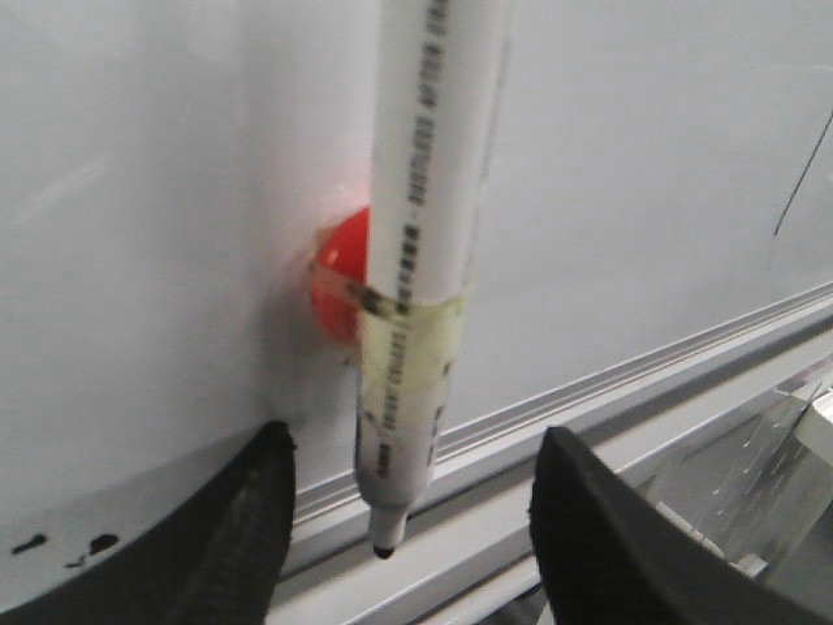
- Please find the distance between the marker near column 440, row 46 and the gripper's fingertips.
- around 77 mm
